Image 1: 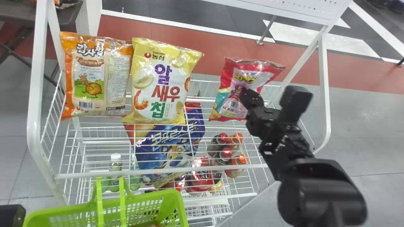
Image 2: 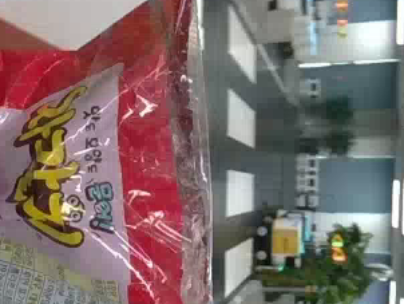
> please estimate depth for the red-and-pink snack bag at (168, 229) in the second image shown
0.17 m
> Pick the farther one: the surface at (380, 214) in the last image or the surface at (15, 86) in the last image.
the surface at (380, 214) in the last image
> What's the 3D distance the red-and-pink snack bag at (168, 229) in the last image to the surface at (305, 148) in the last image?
6.96 m
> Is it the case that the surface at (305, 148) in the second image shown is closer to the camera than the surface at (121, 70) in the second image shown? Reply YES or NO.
NO
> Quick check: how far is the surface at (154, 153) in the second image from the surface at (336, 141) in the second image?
7.01 m
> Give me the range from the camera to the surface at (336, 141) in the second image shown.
6.97 m
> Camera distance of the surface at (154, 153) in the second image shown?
0.17 m
